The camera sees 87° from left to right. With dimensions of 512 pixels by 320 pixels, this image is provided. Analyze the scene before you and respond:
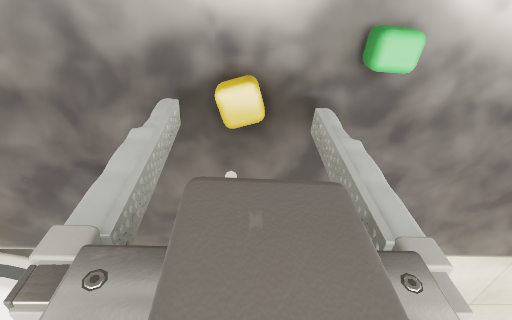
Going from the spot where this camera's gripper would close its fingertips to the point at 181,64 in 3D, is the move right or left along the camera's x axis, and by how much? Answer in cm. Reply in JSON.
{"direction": "left", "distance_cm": 4.2}

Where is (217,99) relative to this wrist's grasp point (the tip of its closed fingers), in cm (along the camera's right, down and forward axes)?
(-1.8, -1.0, -0.1)

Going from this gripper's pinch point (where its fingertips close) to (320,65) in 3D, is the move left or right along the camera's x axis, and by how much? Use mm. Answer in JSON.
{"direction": "right", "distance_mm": 47}

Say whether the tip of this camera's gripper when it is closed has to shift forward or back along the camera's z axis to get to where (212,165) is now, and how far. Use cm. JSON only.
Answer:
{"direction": "forward", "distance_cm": 5.1}

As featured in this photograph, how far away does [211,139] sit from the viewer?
204 mm

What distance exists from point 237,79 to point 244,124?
0.03 meters

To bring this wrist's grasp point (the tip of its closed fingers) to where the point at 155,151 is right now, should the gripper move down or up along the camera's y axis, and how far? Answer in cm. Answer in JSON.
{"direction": "down", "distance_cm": 2.3}

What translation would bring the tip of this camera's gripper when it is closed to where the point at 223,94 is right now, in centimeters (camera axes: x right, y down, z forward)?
(-1.4, -1.2, -0.4)

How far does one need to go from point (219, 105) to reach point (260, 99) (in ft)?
0.08

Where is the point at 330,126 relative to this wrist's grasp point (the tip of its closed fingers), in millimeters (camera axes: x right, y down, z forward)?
(45, 9, -21)

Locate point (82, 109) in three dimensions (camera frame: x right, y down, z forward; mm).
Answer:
(-119, -35, 186)

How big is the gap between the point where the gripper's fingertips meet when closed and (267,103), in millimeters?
29

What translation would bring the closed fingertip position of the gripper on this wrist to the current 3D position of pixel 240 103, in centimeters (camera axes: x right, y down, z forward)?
(-0.4, -0.8, -0.1)

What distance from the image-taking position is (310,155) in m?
0.22

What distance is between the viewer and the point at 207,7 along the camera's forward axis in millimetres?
155

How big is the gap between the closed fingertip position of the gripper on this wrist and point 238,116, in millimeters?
7

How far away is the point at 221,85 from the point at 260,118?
0.03 m

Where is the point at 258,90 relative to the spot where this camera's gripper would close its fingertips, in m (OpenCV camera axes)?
(0.007, -0.015, -0.001)

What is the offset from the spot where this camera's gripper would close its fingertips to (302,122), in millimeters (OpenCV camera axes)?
(39, -1, 32)

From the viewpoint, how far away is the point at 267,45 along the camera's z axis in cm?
16.8
